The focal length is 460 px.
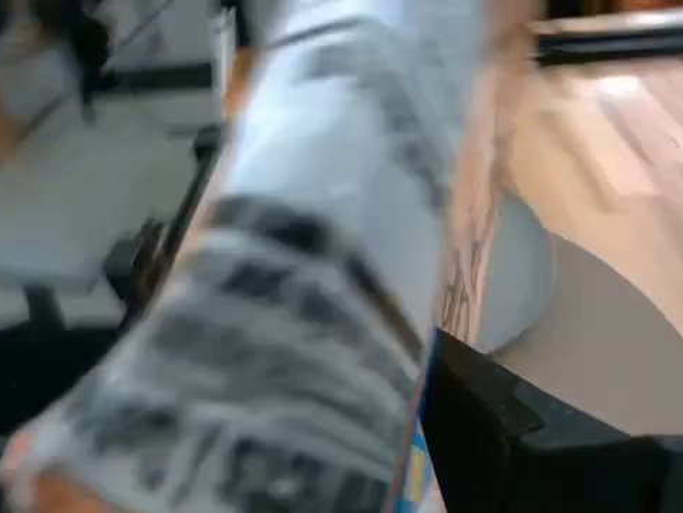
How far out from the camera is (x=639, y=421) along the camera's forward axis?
29.0cm

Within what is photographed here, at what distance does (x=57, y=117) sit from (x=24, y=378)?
8.222 ft

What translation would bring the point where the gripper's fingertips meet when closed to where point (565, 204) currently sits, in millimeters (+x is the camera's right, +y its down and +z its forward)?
(207, -69, 340)

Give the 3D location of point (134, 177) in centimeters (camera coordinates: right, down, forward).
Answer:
(-95.0, -36.2, 210.0)

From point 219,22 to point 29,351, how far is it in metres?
0.566

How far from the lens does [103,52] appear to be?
0.700 meters

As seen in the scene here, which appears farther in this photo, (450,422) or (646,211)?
(646,211)

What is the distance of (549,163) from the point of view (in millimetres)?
499

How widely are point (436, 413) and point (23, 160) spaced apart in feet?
9.225

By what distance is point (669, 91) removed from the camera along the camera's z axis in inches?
23.14

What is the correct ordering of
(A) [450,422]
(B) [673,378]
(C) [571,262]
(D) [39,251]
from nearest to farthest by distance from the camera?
(A) [450,422], (B) [673,378], (C) [571,262], (D) [39,251]

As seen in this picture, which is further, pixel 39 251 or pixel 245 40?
pixel 39 251

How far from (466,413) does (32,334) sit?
831 millimetres

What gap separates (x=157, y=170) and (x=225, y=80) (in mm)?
1698

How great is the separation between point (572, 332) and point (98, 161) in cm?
238.9

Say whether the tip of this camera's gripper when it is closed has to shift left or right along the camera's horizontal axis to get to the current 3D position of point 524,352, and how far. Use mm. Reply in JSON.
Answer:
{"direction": "right", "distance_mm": 122}

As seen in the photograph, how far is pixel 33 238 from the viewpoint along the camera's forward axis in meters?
1.837

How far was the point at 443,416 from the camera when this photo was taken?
85 millimetres

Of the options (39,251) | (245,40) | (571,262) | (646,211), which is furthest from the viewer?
(39,251)

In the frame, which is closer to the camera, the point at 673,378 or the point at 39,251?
the point at 673,378

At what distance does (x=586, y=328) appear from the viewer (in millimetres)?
341

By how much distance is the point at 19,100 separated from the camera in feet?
8.737

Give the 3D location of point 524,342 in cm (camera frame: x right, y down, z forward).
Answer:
(13.2, 6.2, 33.6)

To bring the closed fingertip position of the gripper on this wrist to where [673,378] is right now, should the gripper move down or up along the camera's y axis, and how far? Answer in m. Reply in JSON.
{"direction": "down", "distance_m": 0.062}

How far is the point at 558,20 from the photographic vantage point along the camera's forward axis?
76.4cm

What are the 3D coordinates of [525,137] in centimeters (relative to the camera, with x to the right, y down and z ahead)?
(21.3, -13.7, 54.0)

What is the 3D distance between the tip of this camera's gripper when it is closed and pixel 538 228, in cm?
35.1
